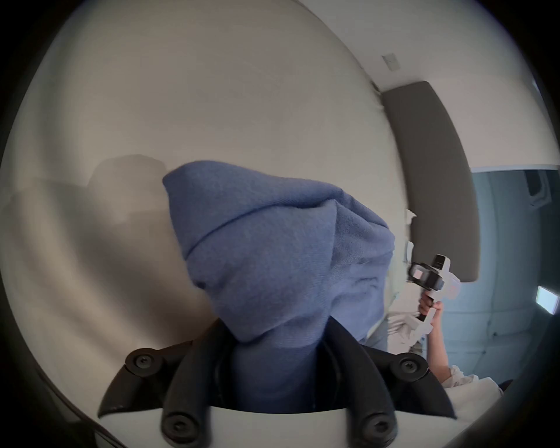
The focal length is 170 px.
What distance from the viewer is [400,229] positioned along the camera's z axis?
1.808 feet

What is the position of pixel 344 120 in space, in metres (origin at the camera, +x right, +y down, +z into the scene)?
(0.125, -0.203, 0.267)

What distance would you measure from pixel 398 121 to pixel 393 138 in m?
0.28

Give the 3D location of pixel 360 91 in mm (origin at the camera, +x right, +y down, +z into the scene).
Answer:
(297, -495, 437)

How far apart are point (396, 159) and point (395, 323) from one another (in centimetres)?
103.8

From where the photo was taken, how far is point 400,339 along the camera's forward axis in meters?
0.75

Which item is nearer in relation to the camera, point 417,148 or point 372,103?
point 372,103

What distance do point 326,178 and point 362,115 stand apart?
1.186 feet

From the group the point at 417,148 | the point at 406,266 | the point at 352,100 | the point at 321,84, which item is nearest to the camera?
the point at 321,84

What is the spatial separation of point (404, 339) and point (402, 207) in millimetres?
903

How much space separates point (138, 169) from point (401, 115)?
58.45 inches

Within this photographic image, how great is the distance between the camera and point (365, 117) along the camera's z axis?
392 mm

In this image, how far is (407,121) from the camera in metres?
0.81

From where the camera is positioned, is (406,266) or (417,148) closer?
(406,266)

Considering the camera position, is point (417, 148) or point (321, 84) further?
point (417, 148)

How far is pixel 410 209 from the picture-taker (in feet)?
2.77

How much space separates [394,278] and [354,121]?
0.52 meters

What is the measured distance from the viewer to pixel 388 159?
52.3 cm

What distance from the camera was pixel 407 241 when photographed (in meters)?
0.73

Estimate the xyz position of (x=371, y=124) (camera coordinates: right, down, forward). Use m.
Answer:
(0.297, -0.328, 0.424)

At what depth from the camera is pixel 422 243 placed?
76.5 centimetres

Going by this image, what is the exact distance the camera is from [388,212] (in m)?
0.42

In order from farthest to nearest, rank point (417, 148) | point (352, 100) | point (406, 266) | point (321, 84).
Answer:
point (417, 148)
point (406, 266)
point (352, 100)
point (321, 84)
